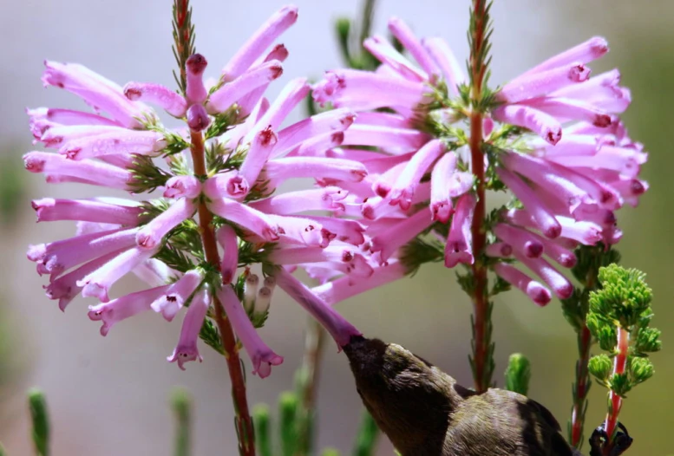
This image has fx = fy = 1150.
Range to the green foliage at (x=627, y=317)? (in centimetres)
26.9 centimetres
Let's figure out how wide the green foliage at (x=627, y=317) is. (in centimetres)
1.6 centimetres
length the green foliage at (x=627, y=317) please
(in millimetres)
31 millimetres
